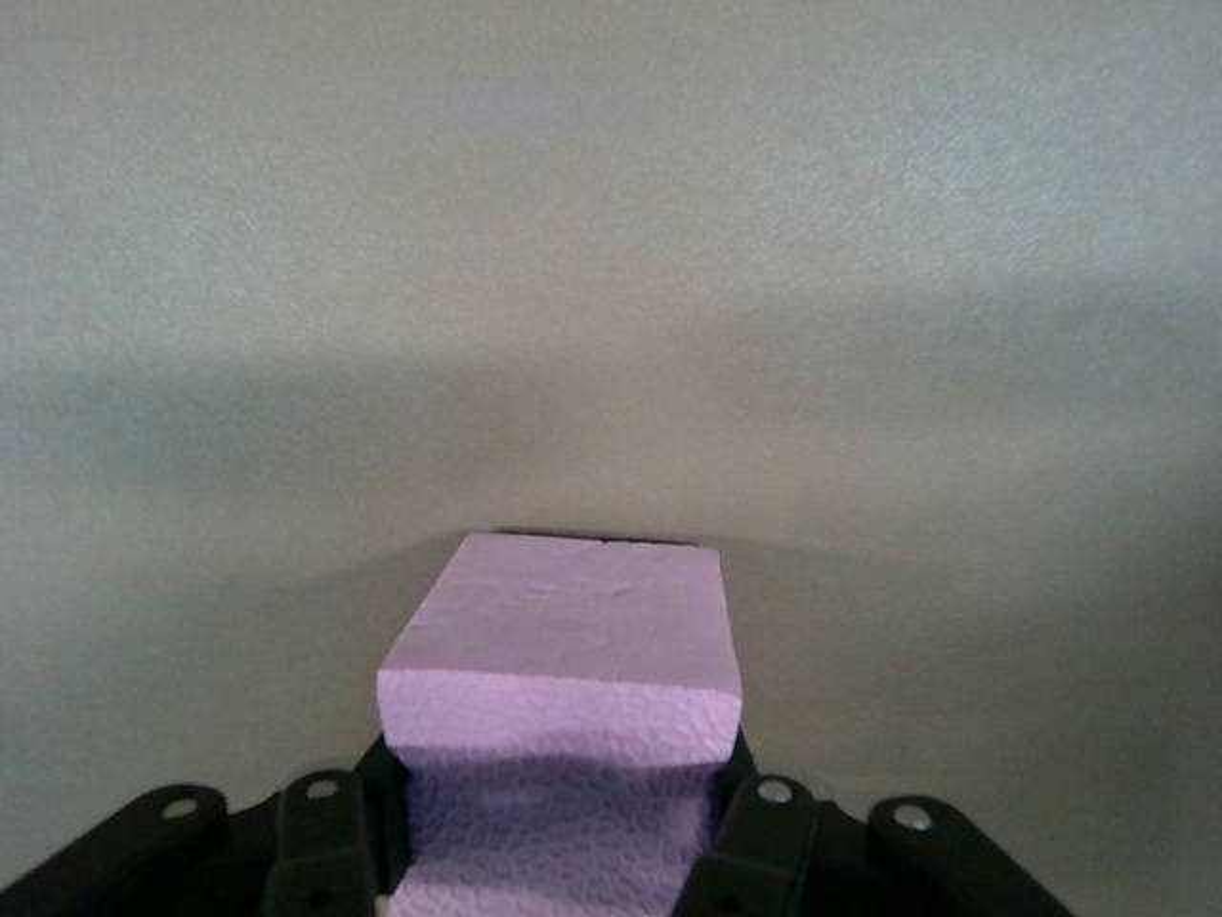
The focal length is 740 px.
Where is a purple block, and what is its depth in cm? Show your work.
Position in the image: (562, 688)
Edges: (384, 725), (737, 725)
Size in pixels = 737 − 384 = 353 px
True size ≈ 5.8 cm
Distance from the camera = focal length × true size / size in pixels = 740 × 5.8 / 353 = 12.2 cm
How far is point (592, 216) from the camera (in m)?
0.167
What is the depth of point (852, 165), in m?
0.165
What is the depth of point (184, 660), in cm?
19.1
